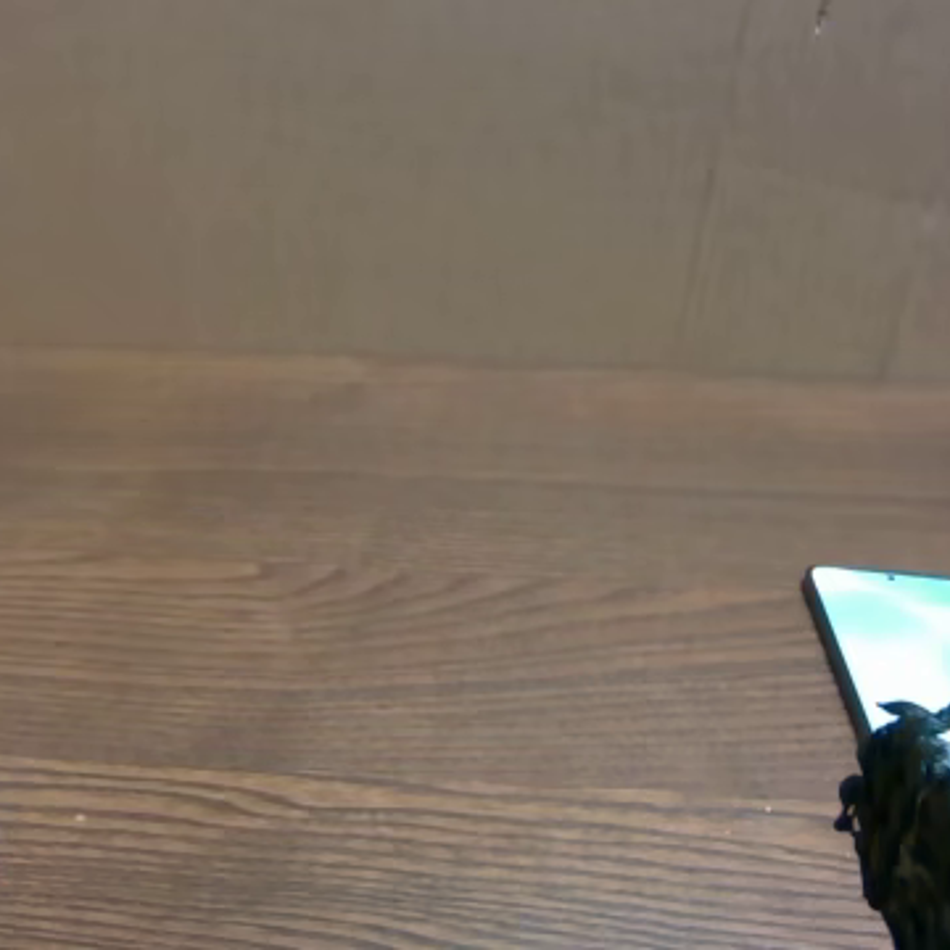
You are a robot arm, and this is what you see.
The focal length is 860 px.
[request] How far do the fingertips need to slide left or right to match up with the phone (inches)? No need to be exact. Write numbers in words.
[reply] right: nine inches
[request] What forward advance puts the fingertips level with the phone (inches)? No need to be exact. Write numbers in words.
[reply] nine inches
